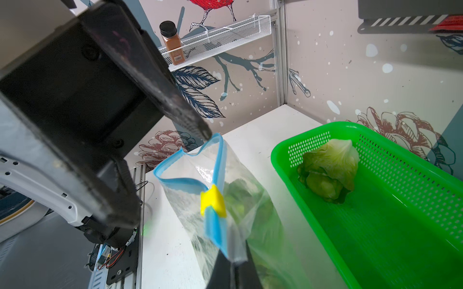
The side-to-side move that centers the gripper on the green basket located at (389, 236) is 31.8cm to the right.
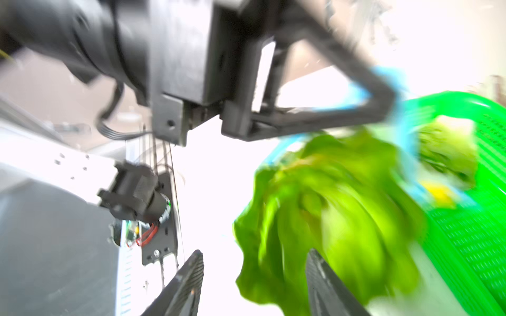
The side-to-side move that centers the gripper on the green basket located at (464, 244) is 36.4cm to the right.
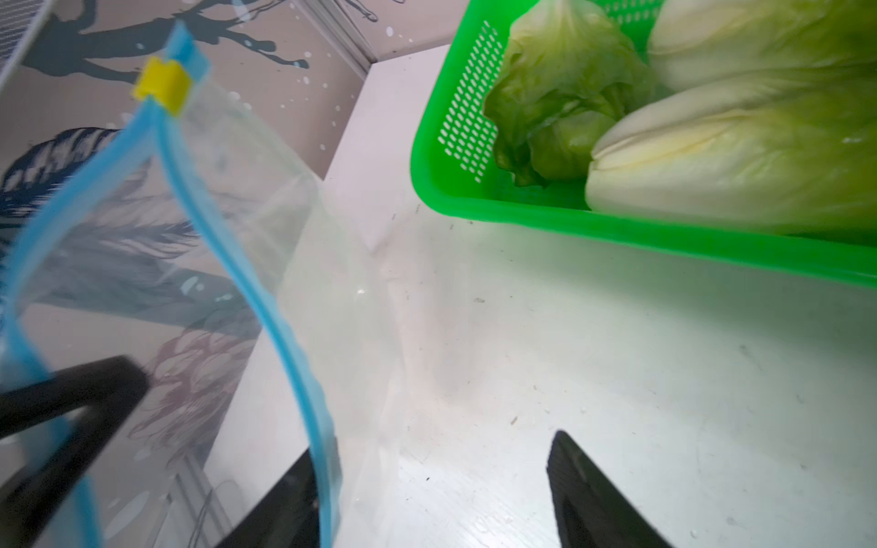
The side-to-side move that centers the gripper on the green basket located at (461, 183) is 1.9cm to the right.
